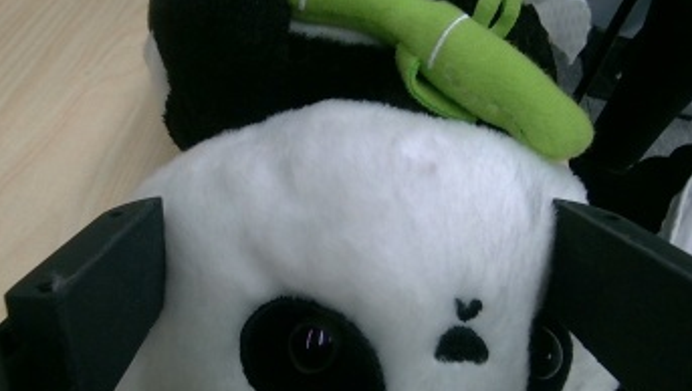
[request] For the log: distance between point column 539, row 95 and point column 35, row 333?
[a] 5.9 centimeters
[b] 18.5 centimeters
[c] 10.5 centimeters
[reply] [c] 10.5 centimeters
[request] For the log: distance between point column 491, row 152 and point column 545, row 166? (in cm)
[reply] 1.7 centimeters.
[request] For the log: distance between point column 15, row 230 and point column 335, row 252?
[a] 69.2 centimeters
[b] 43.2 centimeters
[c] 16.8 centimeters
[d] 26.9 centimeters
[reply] [c] 16.8 centimeters
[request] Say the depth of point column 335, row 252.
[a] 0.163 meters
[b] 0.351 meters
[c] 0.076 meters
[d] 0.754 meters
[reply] [c] 0.076 meters
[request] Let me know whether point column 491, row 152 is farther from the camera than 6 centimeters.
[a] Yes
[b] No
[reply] [a] Yes
